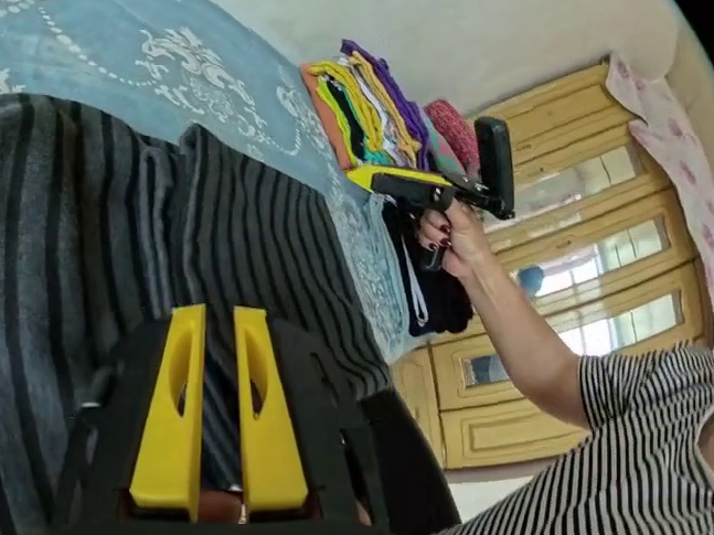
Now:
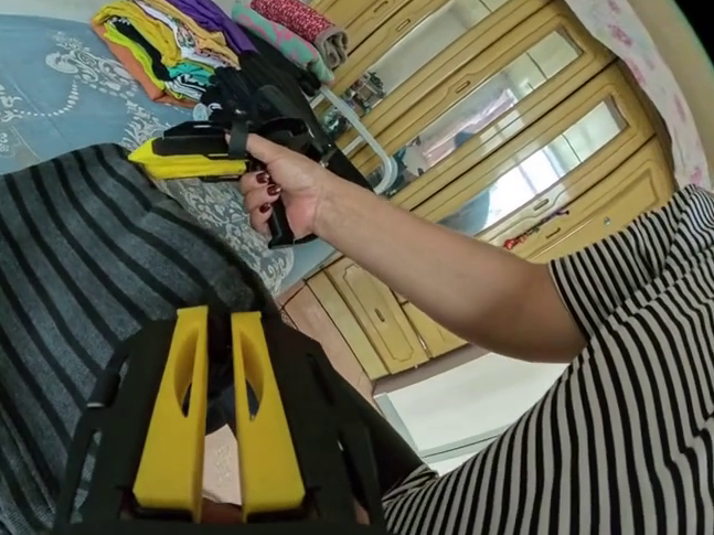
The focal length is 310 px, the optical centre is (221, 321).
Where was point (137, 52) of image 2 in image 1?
[340, 119]
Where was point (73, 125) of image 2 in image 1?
[300, 171]
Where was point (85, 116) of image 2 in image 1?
[304, 165]
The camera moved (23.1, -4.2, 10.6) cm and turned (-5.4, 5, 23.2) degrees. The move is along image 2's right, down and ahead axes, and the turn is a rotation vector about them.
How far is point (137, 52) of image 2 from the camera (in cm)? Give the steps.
In image 1: (340, 119)
Lens distortion: too large to triangulate
Estimated depth ≈ 60.6 cm
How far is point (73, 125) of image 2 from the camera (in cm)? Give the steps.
In image 1: (300, 171)
Lens distortion: too large to triangulate
Estimated depth ≈ 44.9 cm
